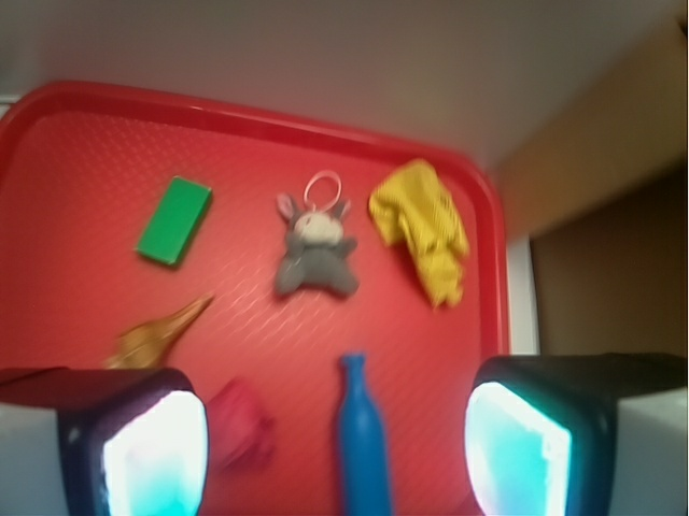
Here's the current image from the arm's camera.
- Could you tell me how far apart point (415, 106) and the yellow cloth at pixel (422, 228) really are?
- 94 millimeters.
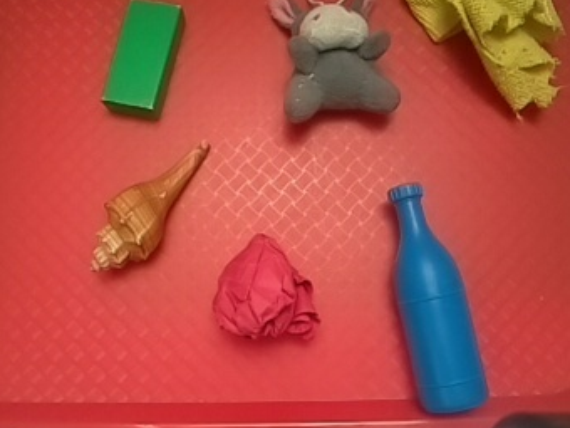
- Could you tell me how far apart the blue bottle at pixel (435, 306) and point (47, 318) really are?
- 204 millimeters.
